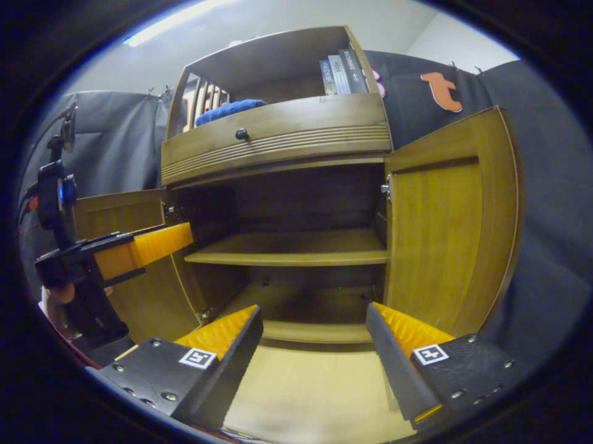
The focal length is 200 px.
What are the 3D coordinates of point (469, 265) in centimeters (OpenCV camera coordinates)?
(13.7, 3.9, 11.0)

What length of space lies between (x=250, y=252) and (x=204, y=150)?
28.5 cm

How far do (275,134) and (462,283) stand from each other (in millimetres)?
371

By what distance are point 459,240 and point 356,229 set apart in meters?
0.440

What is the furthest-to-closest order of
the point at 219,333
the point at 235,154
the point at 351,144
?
1. the point at 235,154
2. the point at 351,144
3. the point at 219,333

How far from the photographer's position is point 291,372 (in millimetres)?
367

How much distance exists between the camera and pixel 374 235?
0.476 m

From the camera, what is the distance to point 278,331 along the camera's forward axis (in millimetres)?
473

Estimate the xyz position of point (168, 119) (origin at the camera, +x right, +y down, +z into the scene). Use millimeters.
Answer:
(-371, -330, 405)

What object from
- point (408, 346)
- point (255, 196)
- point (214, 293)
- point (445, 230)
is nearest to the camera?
point (408, 346)

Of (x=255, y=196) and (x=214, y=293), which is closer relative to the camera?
(x=214, y=293)

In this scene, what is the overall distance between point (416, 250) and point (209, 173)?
40.4 centimetres

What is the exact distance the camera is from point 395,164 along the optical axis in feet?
0.783

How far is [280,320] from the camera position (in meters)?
0.527

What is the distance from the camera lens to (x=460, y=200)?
121 mm

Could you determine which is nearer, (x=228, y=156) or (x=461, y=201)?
(x=461, y=201)

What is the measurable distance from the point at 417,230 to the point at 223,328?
22.1 centimetres

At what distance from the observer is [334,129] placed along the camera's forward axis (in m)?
0.306

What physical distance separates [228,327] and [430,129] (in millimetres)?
912

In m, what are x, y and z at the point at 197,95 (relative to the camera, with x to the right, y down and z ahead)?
(-0.344, -0.485, 0.475)

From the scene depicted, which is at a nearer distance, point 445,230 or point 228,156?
point 445,230

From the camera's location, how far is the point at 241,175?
1.230ft

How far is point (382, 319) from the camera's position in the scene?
11.0 centimetres
